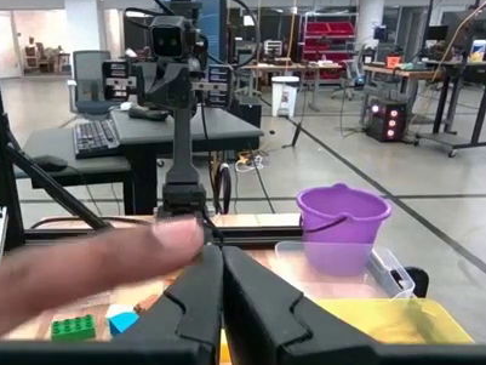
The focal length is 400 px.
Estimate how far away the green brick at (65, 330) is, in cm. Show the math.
Actual span ≈ 6.1 cm
Endpoints: (51, 333), (93, 326)
Span in pixels = √((93 - 51)² + (333 - 326)²) = 43 px
Distance = focal length · actual span / span in pixels = 400 · 6.1 / 43 = 56.7 cm
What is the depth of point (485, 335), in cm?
181.4
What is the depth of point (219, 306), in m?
0.074
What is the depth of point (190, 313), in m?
0.067
